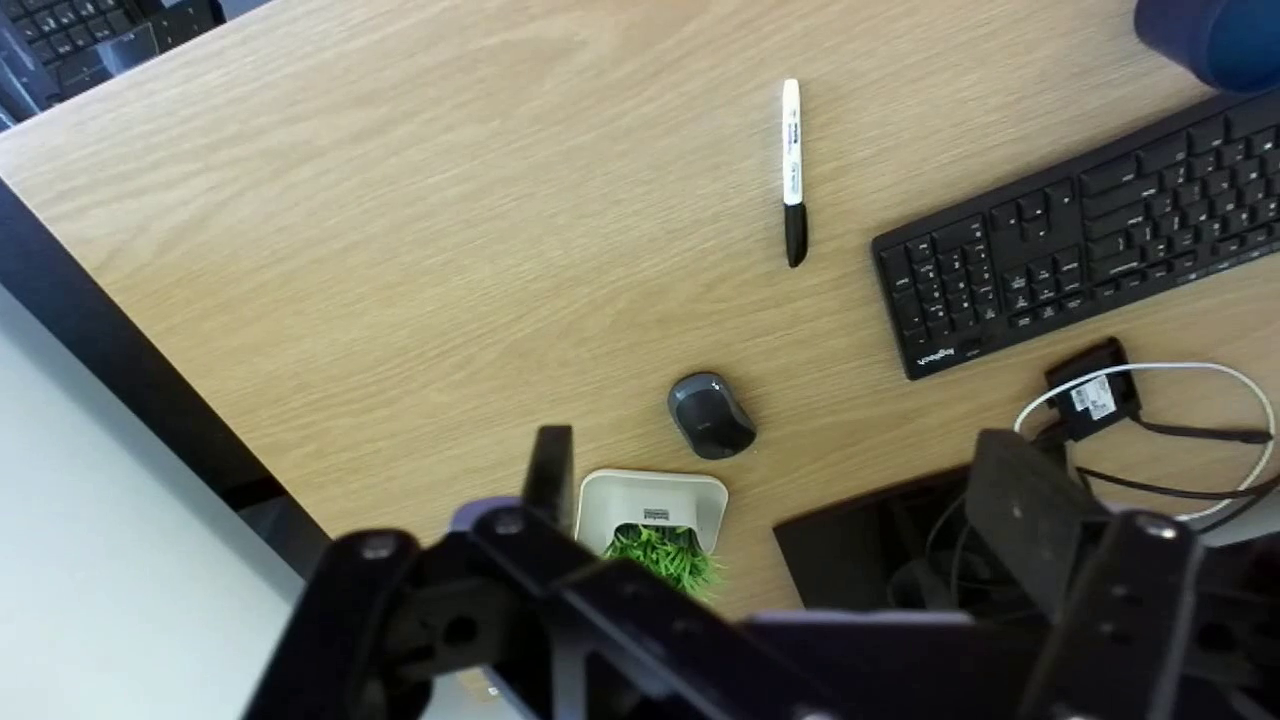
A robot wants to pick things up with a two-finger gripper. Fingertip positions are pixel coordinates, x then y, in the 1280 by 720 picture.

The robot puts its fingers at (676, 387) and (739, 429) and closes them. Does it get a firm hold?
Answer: No

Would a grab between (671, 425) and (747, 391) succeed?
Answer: Yes

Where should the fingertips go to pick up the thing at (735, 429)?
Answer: [[671, 426], [747, 390]]

